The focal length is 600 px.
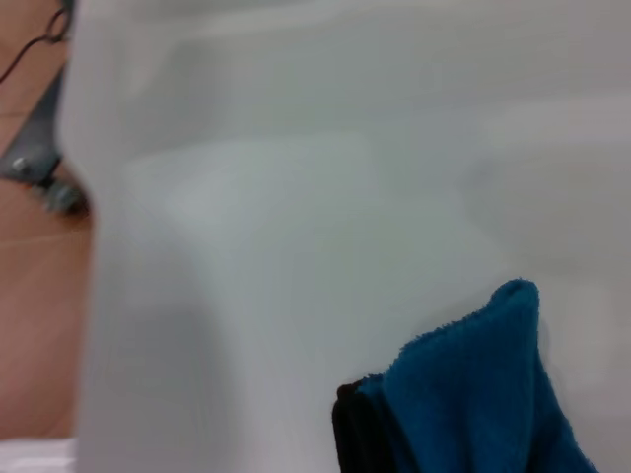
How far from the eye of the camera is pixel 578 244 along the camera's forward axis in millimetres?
234

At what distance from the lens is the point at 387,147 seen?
0.270 m

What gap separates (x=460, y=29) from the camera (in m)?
0.291

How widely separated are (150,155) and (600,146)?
7.89 inches

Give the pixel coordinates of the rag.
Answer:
(483, 394)

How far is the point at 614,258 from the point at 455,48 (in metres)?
0.123

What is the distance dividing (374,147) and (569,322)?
111mm

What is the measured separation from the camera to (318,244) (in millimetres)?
253

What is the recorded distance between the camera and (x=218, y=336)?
9.63 inches

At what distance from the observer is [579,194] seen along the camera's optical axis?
0.797ft

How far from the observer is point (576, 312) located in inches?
8.82

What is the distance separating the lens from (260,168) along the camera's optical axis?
274mm

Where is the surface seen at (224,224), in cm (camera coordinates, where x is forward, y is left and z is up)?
(26.4, 4.3, 0.6)

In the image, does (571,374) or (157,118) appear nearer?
(571,374)

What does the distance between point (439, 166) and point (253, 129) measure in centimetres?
9.0

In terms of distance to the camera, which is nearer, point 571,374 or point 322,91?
point 571,374

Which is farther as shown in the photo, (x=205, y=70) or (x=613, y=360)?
(x=205, y=70)

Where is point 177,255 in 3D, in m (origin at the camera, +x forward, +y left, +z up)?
(0.262, 0.063, -0.008)
